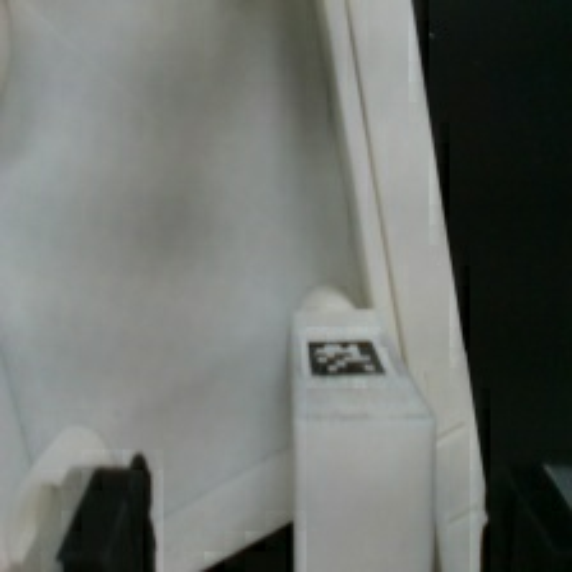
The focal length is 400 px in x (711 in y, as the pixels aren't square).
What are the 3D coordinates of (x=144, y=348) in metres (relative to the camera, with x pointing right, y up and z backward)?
(-0.063, -0.016, -0.175)

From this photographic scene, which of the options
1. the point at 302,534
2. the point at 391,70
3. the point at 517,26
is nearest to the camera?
the point at 302,534

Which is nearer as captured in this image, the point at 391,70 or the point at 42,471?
the point at 391,70

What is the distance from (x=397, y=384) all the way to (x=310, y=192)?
0.078m

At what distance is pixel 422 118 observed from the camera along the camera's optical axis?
0.142 meters

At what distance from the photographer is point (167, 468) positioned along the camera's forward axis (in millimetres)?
181

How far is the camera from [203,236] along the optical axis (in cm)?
17.1

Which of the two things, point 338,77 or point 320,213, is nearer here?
point 338,77

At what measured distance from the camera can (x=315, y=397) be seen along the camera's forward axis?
0.319 ft

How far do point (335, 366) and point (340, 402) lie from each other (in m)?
0.019

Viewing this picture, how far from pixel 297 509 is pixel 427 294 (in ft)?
0.262

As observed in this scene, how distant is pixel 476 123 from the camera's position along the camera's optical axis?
169 millimetres

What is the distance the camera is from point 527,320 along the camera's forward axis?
0.584ft

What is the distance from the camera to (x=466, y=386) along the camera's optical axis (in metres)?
0.152

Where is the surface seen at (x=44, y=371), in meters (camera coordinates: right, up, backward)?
(-0.107, -0.022, -0.176)

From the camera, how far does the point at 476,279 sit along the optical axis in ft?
0.575

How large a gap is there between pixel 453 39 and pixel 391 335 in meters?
0.075

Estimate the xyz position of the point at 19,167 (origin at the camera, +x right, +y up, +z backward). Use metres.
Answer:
(-0.112, 0.026, -0.167)

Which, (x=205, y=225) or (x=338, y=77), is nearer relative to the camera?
(x=338, y=77)

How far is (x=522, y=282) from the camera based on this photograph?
17.6 centimetres

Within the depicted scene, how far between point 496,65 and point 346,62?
7.1 cm

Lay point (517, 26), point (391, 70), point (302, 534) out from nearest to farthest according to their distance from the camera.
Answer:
point (302, 534), point (391, 70), point (517, 26)

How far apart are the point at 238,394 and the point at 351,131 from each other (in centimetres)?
8.1
